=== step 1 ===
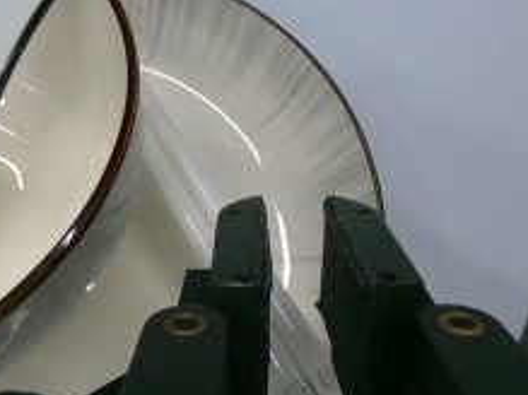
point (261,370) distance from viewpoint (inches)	3
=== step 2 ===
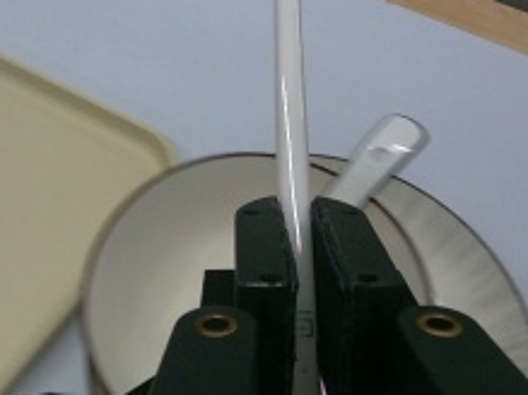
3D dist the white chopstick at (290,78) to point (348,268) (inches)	2
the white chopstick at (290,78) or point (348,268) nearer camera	point (348,268)
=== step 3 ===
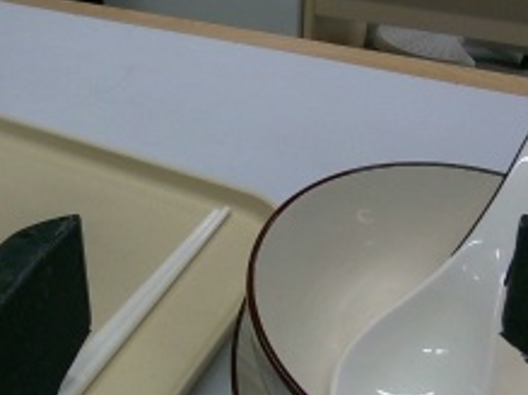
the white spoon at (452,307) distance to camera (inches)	7
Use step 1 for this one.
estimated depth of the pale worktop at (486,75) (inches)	8
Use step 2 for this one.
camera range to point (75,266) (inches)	9
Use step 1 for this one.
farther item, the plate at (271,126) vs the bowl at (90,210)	plate
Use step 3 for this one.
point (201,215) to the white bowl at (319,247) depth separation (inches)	4
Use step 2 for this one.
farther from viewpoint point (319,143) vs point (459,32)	point (459,32)
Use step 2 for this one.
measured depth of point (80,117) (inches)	12
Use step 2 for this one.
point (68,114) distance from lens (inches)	12
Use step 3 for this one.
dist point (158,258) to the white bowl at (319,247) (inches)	4
